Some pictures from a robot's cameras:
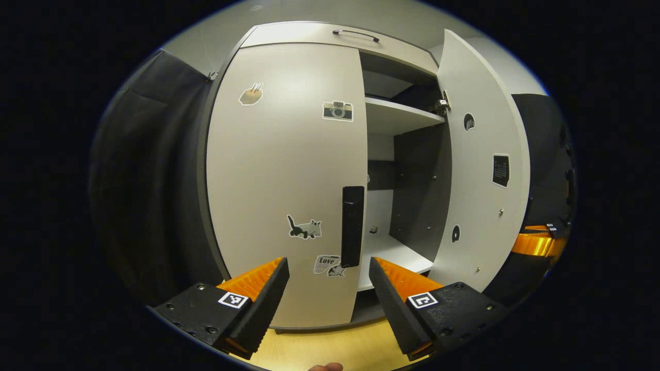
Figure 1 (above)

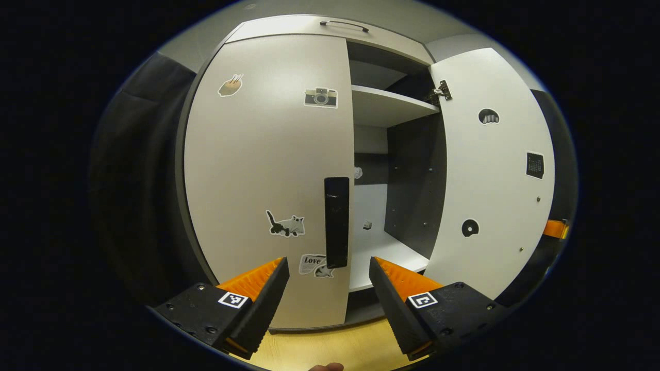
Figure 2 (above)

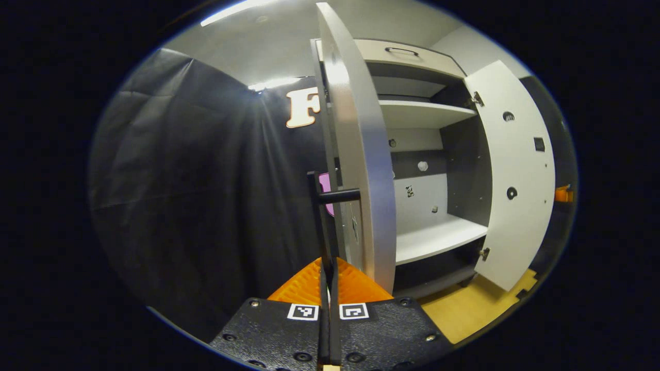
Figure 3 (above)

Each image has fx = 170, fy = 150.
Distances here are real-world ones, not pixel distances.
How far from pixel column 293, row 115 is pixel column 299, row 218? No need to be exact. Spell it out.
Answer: Twenty-four inches.
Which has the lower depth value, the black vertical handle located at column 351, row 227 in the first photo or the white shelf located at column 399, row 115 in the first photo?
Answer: The black vertical handle.
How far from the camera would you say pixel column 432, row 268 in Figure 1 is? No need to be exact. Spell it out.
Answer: Fourteen inches.
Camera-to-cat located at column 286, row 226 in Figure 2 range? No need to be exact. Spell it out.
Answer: Nine inches.
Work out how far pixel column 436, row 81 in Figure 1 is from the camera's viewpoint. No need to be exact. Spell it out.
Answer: Eleven inches.
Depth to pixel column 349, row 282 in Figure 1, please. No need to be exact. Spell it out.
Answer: Eleven inches.
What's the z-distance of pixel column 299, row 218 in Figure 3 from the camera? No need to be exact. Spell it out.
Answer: Thirty inches.
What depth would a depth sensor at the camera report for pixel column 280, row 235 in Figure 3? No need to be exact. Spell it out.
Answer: Thirty inches.
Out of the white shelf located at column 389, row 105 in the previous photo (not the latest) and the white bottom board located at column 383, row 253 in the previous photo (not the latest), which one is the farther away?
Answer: The white bottom board.
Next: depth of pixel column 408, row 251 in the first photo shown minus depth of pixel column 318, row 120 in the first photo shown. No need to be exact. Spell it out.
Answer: Nine inches.
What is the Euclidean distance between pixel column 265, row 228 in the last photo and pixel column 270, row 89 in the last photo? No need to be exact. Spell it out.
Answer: Thirty-four inches.
